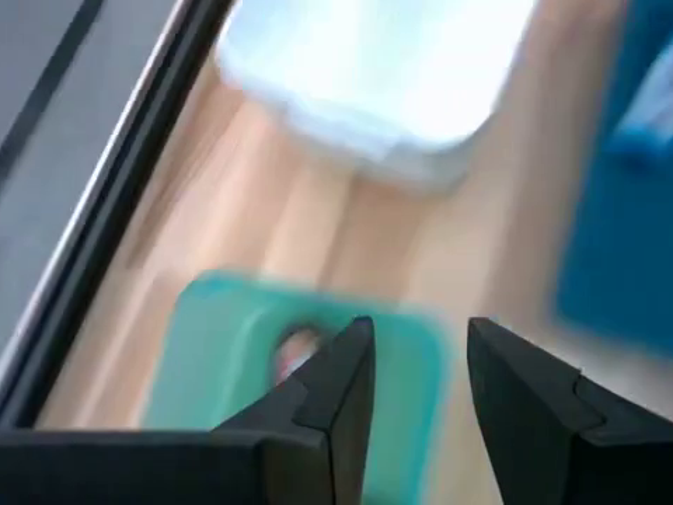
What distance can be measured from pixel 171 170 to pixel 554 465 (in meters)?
0.299

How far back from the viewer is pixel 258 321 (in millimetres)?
276

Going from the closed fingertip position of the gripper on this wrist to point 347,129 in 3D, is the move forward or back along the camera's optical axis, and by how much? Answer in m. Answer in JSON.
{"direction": "forward", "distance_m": 0.111}

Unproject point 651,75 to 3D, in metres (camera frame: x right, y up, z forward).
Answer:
(0.188, 0.106, 0.253)

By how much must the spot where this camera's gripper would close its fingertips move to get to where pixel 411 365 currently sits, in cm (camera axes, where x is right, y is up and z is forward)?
(2.2, -4.3, 14.5)

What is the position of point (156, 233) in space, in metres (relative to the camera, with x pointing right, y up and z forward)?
(-0.114, 0.012, 0.303)

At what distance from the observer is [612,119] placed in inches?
10.39

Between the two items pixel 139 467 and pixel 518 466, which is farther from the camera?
pixel 518 466

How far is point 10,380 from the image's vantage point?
280 millimetres

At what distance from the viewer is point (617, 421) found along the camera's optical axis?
5.6cm

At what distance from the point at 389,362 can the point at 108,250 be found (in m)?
0.189

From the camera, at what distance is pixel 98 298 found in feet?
0.984

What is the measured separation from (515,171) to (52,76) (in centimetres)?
165.3

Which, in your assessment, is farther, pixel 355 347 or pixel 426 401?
pixel 426 401

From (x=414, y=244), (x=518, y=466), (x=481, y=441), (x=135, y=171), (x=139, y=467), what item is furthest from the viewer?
(x=135, y=171)

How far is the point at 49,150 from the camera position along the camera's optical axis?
1.428m

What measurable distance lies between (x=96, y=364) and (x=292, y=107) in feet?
0.648

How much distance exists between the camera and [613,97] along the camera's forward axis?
267mm

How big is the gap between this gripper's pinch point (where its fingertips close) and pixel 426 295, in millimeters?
157

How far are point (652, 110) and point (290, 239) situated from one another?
22.8 cm

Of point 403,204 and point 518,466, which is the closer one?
point 518,466

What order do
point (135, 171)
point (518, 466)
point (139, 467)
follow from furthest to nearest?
point (135, 171)
point (518, 466)
point (139, 467)

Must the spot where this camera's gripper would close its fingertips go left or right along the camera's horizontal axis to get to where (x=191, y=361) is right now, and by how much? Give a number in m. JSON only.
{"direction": "left", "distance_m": 0.094}

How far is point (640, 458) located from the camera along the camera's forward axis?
0.043 meters

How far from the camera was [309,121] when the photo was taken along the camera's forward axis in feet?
0.758

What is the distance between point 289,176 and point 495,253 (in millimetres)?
137

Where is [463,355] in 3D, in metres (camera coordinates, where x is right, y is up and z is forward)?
(0.072, -0.058, 0.249)
